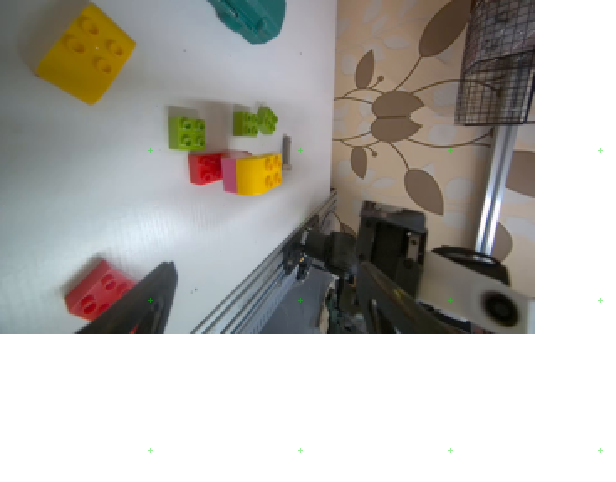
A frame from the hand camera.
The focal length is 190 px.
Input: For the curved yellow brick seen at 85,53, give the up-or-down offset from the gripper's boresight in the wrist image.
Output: 95 mm up
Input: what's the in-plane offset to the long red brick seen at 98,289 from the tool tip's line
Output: 131 mm left / 56 mm down
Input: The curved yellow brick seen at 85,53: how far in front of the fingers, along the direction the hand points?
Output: 84 mm
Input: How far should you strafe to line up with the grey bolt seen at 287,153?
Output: 41 mm right
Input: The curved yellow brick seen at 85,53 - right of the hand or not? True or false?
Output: False
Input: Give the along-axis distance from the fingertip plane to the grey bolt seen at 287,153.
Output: 285 mm
